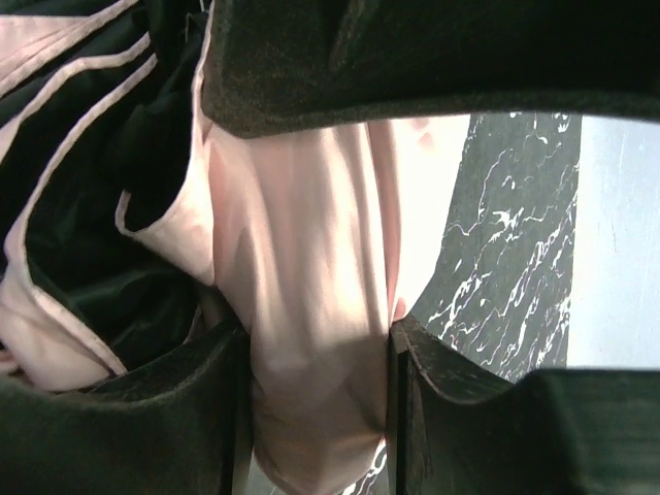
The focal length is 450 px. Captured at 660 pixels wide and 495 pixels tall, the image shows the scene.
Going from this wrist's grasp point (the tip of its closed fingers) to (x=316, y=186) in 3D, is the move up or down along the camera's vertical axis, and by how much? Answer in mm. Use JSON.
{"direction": "up", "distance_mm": 32}

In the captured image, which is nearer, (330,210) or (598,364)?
(330,210)

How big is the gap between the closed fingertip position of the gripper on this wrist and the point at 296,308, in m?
0.048

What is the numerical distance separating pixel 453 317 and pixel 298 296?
208 mm

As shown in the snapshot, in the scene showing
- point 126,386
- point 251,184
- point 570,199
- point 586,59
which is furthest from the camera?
point 570,199

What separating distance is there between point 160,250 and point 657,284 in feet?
1.891

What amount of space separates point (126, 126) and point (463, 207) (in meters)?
0.210

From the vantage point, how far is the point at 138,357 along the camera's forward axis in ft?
0.342

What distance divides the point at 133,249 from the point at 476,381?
84 mm

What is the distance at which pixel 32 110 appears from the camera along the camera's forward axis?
0.311 ft

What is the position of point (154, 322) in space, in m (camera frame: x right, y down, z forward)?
(-0.042, 0.018, 0.107)

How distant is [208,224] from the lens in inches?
3.81

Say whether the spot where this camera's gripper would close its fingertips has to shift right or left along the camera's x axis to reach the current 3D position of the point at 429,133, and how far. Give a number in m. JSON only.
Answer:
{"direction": "right", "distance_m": 0.027}

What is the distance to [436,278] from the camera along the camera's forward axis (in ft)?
0.849

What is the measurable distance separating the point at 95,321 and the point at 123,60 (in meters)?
0.062

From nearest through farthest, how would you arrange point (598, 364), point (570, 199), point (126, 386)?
point (126, 386)
point (570, 199)
point (598, 364)

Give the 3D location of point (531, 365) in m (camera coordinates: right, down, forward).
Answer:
(0.211, 0.123, 0.457)

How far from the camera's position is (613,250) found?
51.4 cm

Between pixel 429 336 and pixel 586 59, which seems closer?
pixel 586 59

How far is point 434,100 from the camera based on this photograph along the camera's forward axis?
0.069 meters

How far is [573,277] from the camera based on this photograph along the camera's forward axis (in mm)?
543

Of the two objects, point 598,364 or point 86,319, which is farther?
point 598,364

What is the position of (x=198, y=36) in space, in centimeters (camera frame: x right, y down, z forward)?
(-3.4, -5.4, 11.5)

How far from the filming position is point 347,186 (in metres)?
0.096

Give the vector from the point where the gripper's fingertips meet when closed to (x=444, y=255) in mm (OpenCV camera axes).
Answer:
(71, -15, 114)

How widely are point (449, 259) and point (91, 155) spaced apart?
20.9 cm

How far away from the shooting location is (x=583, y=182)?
501 mm
